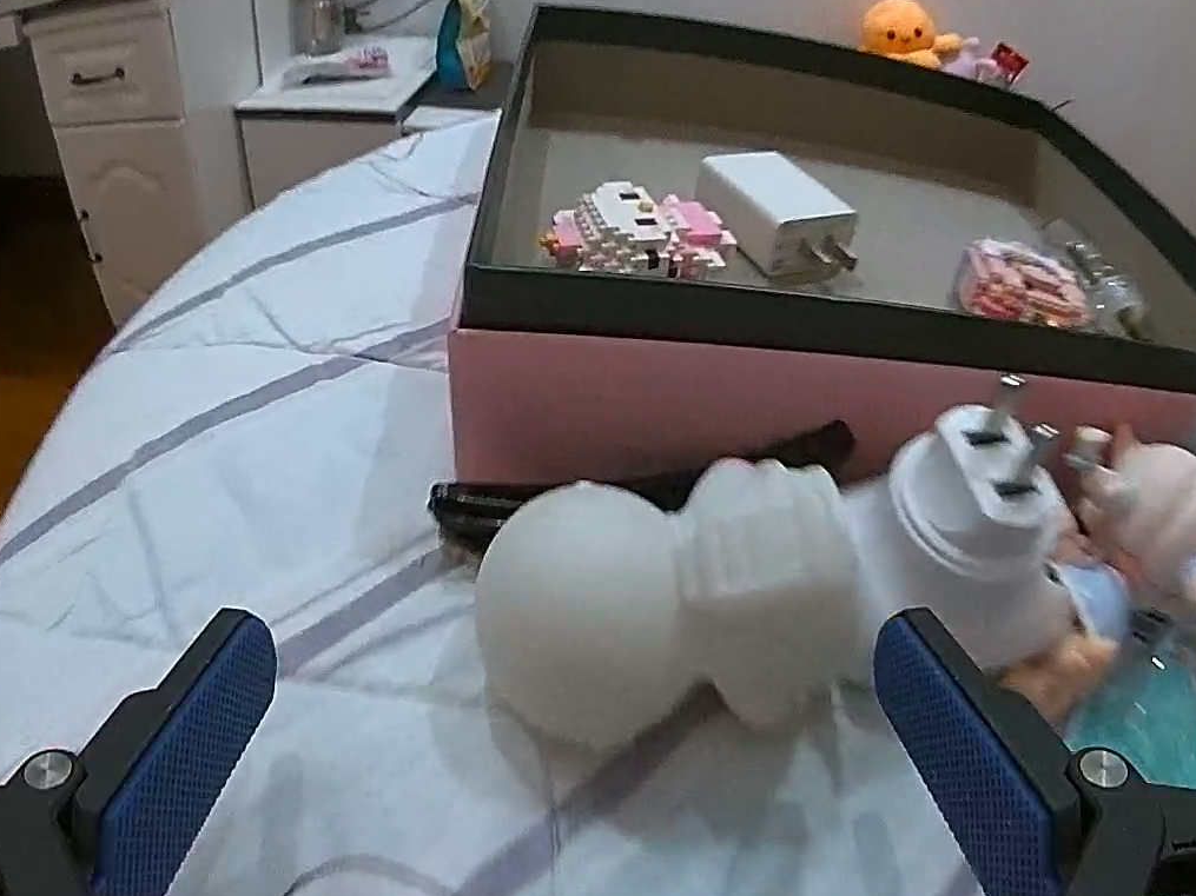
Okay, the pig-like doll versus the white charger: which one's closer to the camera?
pig-like doll
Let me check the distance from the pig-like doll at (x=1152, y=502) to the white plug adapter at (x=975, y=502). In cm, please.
6.3
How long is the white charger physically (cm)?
6.5
